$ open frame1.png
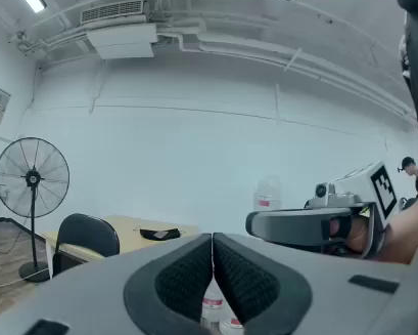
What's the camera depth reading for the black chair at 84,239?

The camera is separated from the black chair at 84,239 by 0.74 m.

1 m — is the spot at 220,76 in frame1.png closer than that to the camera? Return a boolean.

False

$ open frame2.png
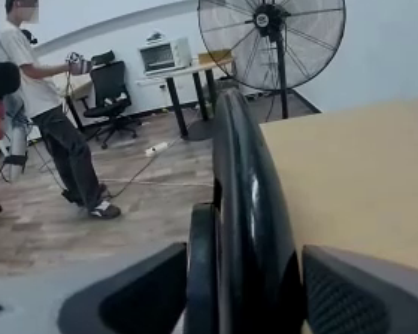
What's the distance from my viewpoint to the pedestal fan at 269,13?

The distance from the camera to the pedestal fan at 269,13 is 0.93 m.

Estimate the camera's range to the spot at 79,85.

In camera coordinates, the spot at 79,85 has a depth of 2.99 m.

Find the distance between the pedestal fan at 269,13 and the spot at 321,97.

A straight line from the pedestal fan at 269,13 to the spot at 321,97 would be 1.49 m long.

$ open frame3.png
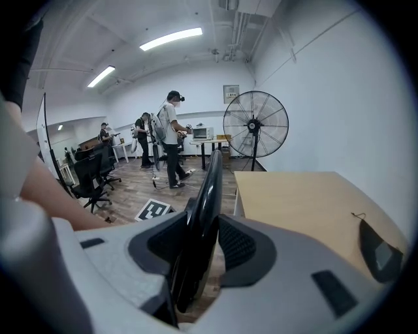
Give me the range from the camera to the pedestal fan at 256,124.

The estimated depth of the pedestal fan at 256,124 from the camera is 1.00 m.

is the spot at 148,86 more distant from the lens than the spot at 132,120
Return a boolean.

False

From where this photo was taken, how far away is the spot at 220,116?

From where the picture was taken, the spot at 220,116 is about 2.86 m away.

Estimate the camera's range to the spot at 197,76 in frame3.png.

The range from the camera to the spot at 197,76 in frame3.png is 2.36 m.

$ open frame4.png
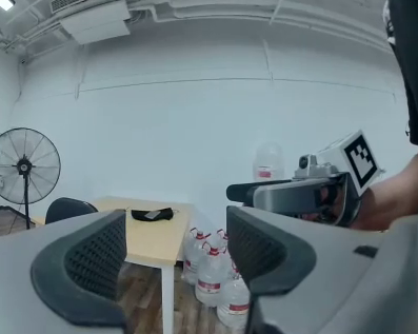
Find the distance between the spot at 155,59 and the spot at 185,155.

The straight-line distance between the spot at 155,59 and the spot at 185,155 is 1.36 m.

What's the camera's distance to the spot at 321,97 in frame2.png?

The range from the camera to the spot at 321,97 in frame2.png is 2.11 m.

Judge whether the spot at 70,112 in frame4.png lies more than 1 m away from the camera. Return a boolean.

True

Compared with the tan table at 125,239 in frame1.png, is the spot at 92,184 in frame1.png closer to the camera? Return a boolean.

False

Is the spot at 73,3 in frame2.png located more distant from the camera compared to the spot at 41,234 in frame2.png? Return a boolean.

True

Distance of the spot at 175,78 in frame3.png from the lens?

Measured from the camera, the spot at 175,78 in frame3.png is 2.42 m away.

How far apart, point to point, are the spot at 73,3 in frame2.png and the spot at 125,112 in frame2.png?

The straight-line distance between the spot at 73,3 in frame2.png and the spot at 125,112 in frame2.png is 1.77 m.

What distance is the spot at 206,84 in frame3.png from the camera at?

From where the picture was taken, the spot at 206,84 in frame3.png is about 2.45 m away.

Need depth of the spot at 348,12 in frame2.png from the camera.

The z-distance from the camera to the spot at 348,12 in frame2.png is 1.22 m.

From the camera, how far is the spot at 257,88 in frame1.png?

The image puts the spot at 257,88 in frame1.png at a depth of 2.04 m.

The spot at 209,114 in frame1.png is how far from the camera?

The camera sees the spot at 209,114 in frame1.png at a depth of 1.96 m.

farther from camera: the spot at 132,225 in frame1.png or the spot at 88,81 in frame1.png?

Between the spot at 132,225 in frame1.png and the spot at 88,81 in frame1.png, the greater distance from the camera belongs to the spot at 88,81 in frame1.png.

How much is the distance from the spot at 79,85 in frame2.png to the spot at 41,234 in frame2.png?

The estimated distance from the spot at 41,234 in frame2.png to the spot at 79,85 in frame2.png is 2.23 m.

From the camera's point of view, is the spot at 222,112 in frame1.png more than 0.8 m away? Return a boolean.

True

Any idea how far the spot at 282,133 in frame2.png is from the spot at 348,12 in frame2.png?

The straight-line distance between the spot at 282,133 in frame2.png and the spot at 348,12 in frame2.png is 1.46 m.

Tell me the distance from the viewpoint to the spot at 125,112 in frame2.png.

Relative to the camera, the spot at 125,112 in frame2.png sits at a depth of 3.45 m.

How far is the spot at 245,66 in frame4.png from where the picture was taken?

The z-distance from the camera to the spot at 245,66 in frame4.png is 1.76 m.

